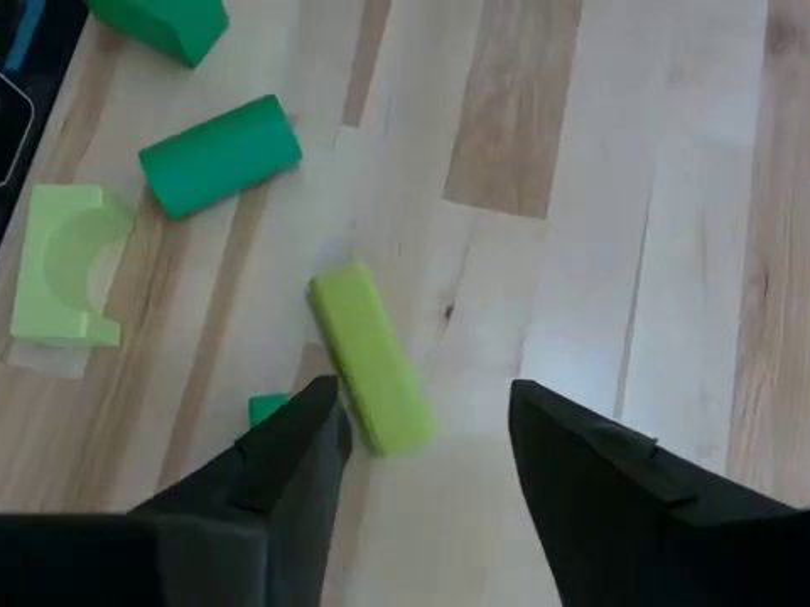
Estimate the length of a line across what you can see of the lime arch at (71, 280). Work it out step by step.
Real size ≈ 6.1 cm
Edge pixels: (64, 344), (83, 186)
Size in the image = sqrt((83 - 64)^2 + (344 - 186)^2) = 159 px
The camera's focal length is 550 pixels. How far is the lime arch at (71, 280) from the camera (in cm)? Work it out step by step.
Distance from the camera = focal length * real size / size in the image = 550 * 6.1 / 159 = 21.1 cm
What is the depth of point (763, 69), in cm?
25.3
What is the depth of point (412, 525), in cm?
21.3
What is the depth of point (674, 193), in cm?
24.1
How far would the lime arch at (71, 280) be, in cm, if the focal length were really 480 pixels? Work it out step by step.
Distance from the camera = focal length * real size / size in the image = 480 * 6.1 / 159 = 18.4 cm
